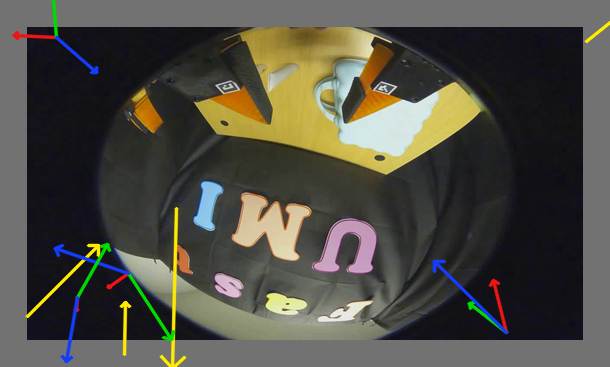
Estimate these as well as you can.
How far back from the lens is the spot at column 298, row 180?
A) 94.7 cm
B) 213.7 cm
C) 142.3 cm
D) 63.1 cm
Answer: D)
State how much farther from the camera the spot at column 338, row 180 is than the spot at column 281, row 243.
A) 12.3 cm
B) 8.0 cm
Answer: A)
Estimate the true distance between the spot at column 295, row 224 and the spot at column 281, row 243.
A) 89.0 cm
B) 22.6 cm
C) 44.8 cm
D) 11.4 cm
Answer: D)
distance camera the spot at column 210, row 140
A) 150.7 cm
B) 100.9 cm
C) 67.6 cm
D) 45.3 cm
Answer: C)
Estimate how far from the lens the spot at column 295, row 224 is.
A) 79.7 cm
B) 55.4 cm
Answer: B)
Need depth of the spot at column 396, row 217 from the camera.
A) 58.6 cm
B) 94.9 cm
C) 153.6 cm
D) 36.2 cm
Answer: A)
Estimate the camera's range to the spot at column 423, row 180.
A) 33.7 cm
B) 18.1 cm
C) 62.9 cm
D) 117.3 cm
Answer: C)
